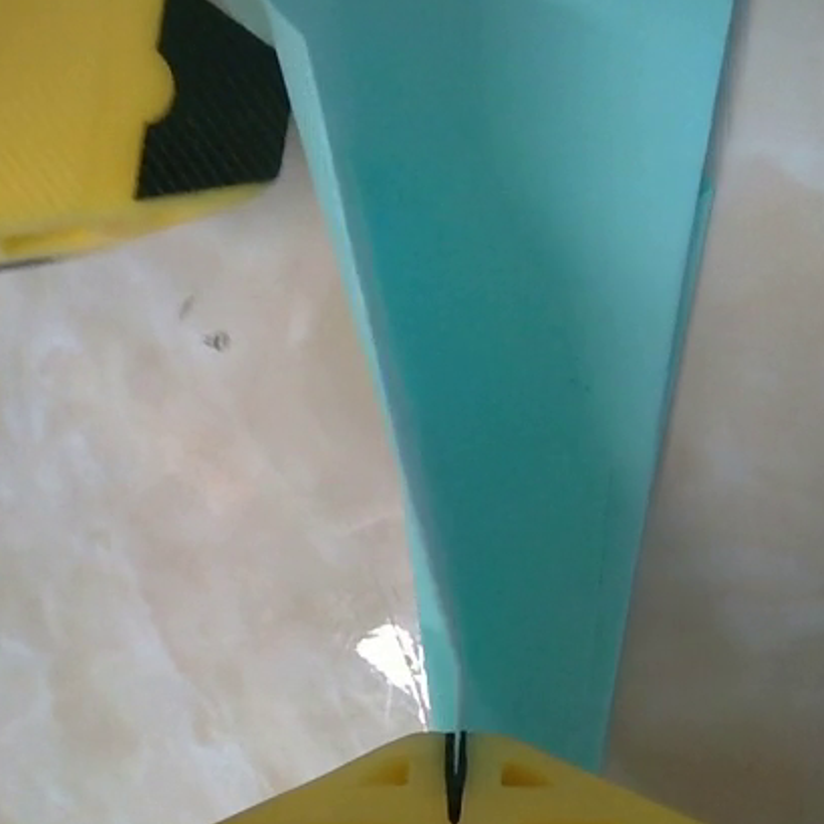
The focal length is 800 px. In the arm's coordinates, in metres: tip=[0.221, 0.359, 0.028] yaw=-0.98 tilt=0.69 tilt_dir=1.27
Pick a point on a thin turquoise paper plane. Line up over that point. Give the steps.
Thin turquoise paper plane: at (534, 387)
Going straight down, the gripper lands at: (511, 744)
Offset right in the picture ≈ 0.004 m
Offset up in the picture ≈ 0.048 m
Picture right, in the arm's axes = (cos(yaw), sin(yaw)) = (cos(-0.98), sin(-0.98)) = (0.557, -0.830)
Picture up, in the arm's axes = (-sin(yaw), cos(yaw)) = (0.830, 0.557)
Move = offset right × picture right + offset up × picture up = 0.004 × (0.557, -0.830) + 0.048 × (0.830, 0.557) = (0.042, 0.023) m
New position = tip + move = (0.221, 0.359) + (0.042, 0.023) = (0.263, 0.382) m
Distance to move = √(0.042² + 0.023²) = 0.048 m
Lined up before the move (within 0.02 m)? 0.048 ≥ 0.02, so no
